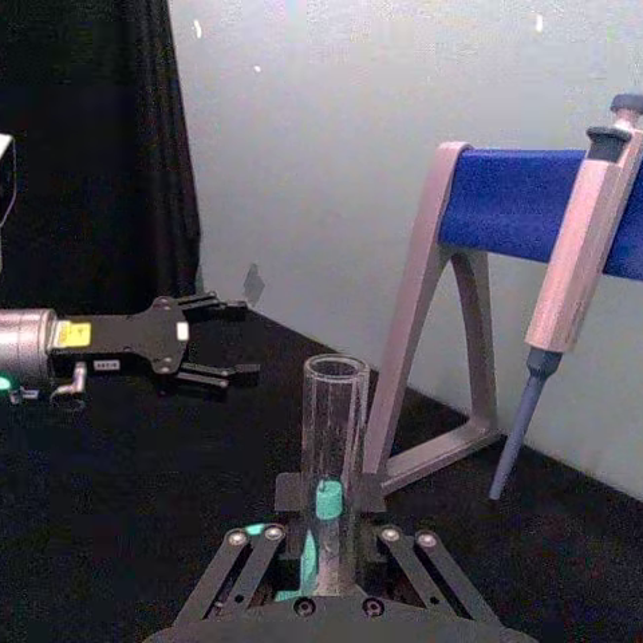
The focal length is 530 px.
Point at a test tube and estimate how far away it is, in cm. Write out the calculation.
Location: (326, 421)
Endpoints: (301, 474), (360, 476)
Apparent size = sqrt((360 - 301)**2 + (476 - 474)**2) = 59 px
Real size ~ 1.6 cm
Distance from the camera = focal length * real size / apparent size = 530 * 1.6 / 59 = 14.4 cm
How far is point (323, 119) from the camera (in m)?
0.66
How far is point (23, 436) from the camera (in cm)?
52.0
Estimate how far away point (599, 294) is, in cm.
41.9
